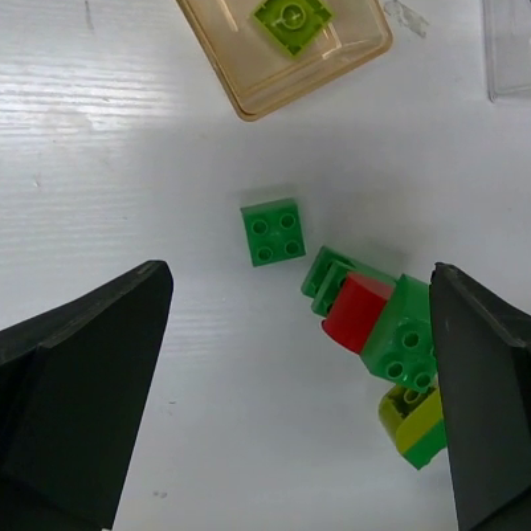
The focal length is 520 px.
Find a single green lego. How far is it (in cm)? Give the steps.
Position in the image: (274, 233)
Edge pixels: (268, 201), (280, 261)
Span in the image = √((280 − 268)² + (261 − 201)²) = 61 px
Actual span ≈ 3.5 cm
Distance = focal length × actual span / span in the image = 520 × 3.5 / 61 = 29.8 cm
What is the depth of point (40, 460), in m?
0.083
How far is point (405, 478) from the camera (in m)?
0.380
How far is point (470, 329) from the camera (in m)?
0.102
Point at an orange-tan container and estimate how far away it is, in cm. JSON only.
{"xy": [286, 74], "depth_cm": 29.6}
